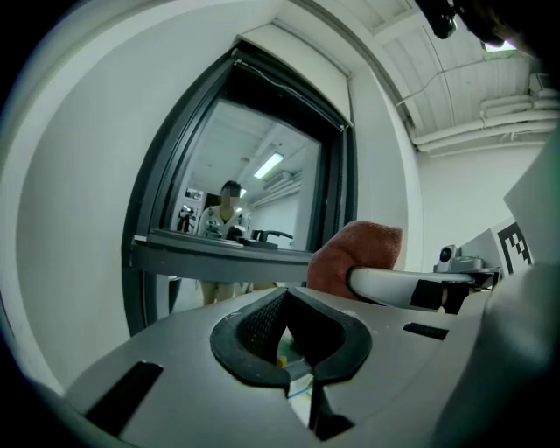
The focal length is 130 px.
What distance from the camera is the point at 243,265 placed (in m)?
0.357

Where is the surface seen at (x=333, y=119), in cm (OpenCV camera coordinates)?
(27.4, -55.6, 57.7)

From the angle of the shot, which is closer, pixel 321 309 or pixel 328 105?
pixel 321 309

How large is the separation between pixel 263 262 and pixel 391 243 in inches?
13.81

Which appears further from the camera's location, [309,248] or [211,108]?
[309,248]

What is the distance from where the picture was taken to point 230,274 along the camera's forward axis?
337 millimetres

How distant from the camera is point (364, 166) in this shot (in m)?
0.562

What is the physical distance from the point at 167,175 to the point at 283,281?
0.474m

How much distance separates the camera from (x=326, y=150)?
28.44 inches

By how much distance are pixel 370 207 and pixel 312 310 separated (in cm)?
57.7

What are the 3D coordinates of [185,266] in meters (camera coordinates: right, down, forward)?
(-0.242, 0.110, 0.278)

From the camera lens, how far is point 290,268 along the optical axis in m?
0.439

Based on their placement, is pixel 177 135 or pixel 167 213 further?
pixel 167 213

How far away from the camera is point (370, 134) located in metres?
0.538

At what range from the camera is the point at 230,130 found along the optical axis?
78.23 inches

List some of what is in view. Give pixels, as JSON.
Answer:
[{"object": "cloth", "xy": [359, 255]}]

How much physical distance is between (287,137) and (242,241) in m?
2.256

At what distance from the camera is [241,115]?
1666 millimetres
